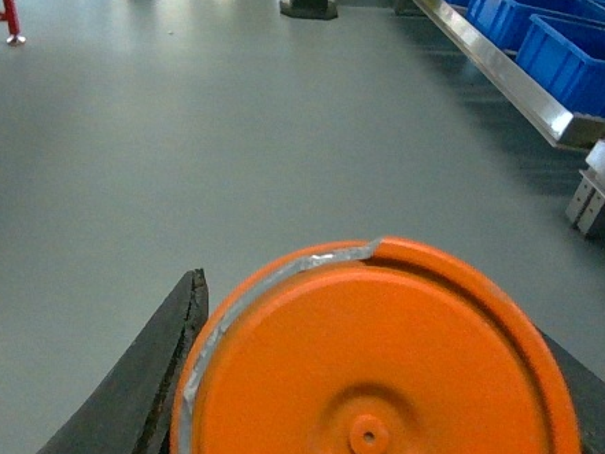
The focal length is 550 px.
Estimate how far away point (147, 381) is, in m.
0.070
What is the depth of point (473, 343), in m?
0.064
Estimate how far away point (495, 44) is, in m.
2.001
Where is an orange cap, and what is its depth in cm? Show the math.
Position in the image: (373, 398)
Edges: (180, 375), (561, 375)
Apparent size = 561 - 180 = 381 px
True size: about 4.5 cm
Distance = focal length * true size / apparent size = 550 * 4.5 / 381 = 6.5 cm
